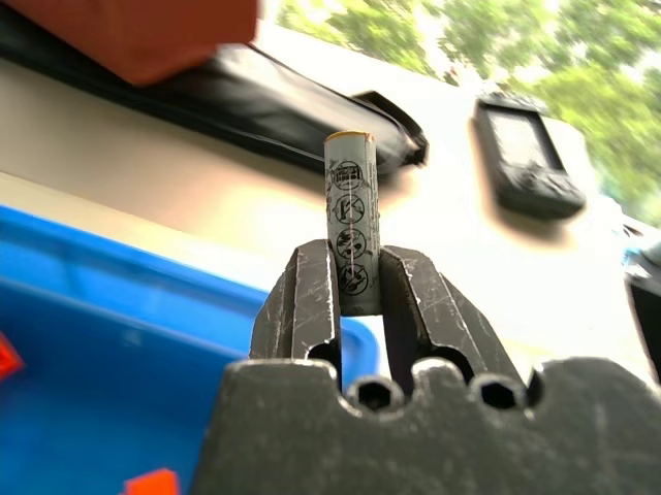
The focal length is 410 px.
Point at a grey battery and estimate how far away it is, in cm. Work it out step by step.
Position in the image: (350, 221)
Endpoints: (349, 132), (356, 316)
Apparent size = sqrt((356 - 349)^2 + (316 - 132)^2) = 184 px
Real size ≈ 4.7 cm
Distance = focal length * real size / apparent size = 410 * 4.7 / 184 = 10.5 cm
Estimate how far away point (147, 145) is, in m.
0.334
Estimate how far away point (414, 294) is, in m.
0.072
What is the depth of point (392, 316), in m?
0.082
